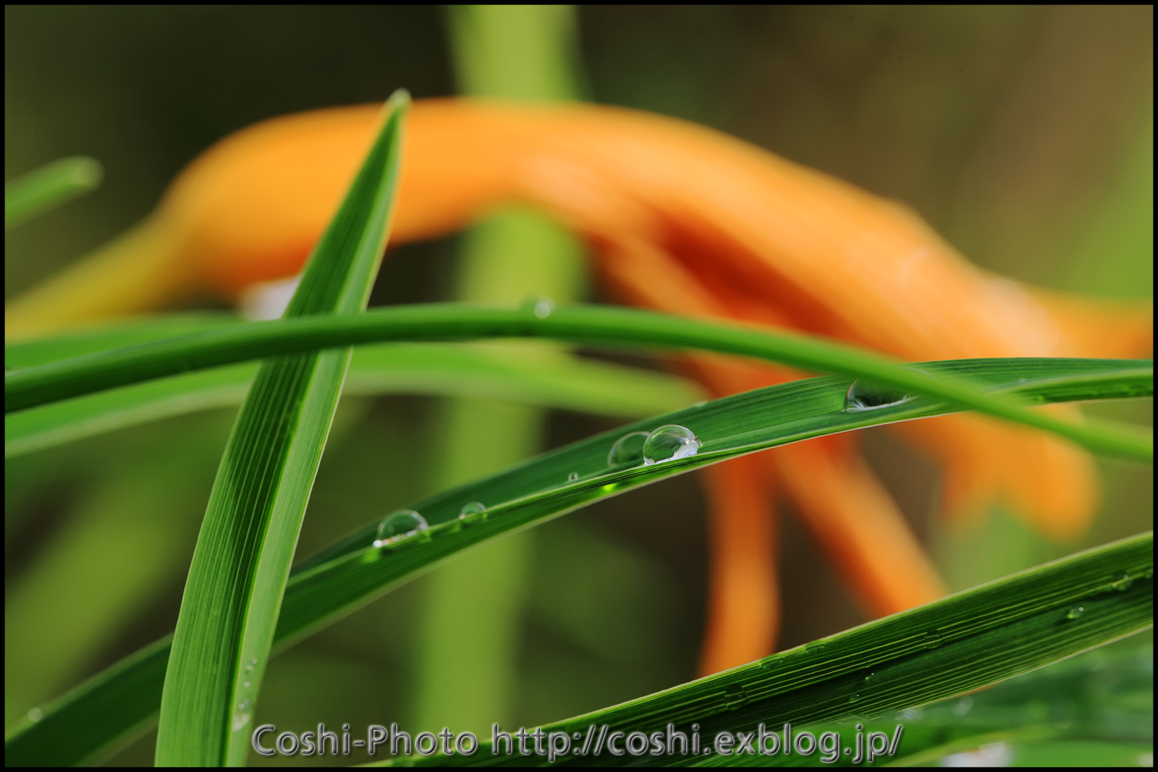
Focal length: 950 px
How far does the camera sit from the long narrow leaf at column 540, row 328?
7.0 centimeters
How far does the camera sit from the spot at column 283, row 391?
8.2 centimeters
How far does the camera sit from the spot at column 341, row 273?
8.6 centimeters
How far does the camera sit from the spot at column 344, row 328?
7.0 centimeters
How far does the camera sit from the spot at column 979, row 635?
7.8 centimeters
